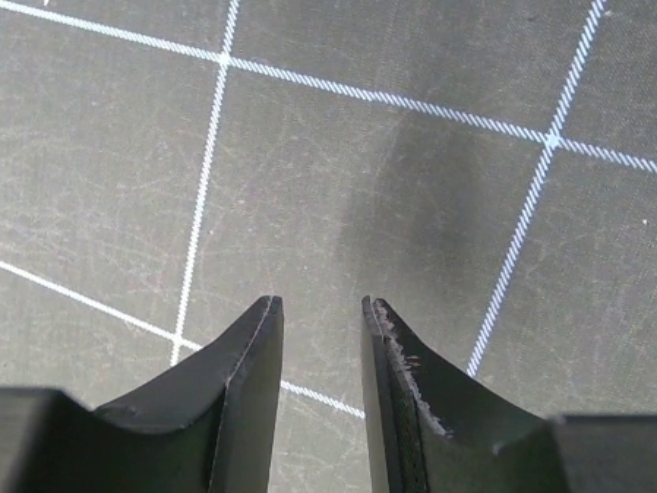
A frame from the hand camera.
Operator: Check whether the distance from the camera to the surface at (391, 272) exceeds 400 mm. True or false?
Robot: false
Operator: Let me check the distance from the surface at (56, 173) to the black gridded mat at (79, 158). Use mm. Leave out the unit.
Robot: 14
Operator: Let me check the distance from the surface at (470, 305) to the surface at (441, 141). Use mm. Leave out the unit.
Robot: 53
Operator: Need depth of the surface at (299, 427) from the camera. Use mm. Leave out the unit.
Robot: 217
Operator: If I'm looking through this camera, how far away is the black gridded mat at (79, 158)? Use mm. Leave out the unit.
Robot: 225
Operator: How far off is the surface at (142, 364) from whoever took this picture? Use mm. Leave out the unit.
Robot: 237
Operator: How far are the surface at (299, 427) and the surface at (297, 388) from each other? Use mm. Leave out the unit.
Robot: 16
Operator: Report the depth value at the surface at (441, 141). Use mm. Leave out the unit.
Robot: 175
